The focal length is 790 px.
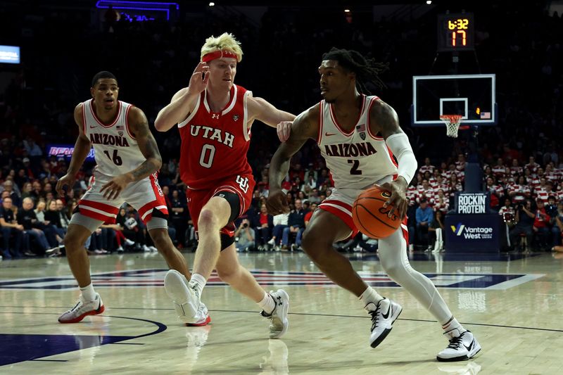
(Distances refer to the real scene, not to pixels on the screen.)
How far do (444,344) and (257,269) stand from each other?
24.6 ft

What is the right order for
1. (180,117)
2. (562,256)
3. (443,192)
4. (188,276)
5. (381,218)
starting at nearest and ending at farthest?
(381,218) → (180,117) → (188,276) → (562,256) → (443,192)

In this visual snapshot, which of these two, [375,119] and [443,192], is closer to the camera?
[375,119]

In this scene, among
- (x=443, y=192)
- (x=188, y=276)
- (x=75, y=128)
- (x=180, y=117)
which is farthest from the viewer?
(x=75, y=128)

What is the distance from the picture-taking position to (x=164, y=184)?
20.0m

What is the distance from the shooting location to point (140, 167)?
228 inches

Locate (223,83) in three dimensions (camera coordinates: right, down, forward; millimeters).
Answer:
(-405, -727, 5492)

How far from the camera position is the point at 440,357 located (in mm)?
4422

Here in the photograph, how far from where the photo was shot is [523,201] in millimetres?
17047

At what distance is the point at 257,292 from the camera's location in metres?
5.55

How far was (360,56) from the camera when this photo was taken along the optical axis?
493 cm

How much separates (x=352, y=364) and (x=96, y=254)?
13.5 m

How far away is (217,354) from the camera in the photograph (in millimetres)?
4715

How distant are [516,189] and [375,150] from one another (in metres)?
13.6

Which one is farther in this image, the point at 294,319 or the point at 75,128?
the point at 75,128

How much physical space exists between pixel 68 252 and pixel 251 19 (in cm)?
2274

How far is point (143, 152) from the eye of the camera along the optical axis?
619 cm

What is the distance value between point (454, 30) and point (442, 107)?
5.28 feet

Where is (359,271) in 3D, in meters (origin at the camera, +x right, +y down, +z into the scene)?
(1.14, 1.24, 11.52)

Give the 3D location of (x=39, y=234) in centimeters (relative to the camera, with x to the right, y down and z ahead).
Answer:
(-499, 97, 1625)

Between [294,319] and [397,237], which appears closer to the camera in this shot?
[397,237]

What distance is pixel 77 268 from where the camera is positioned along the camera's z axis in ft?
20.9

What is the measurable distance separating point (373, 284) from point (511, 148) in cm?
1235
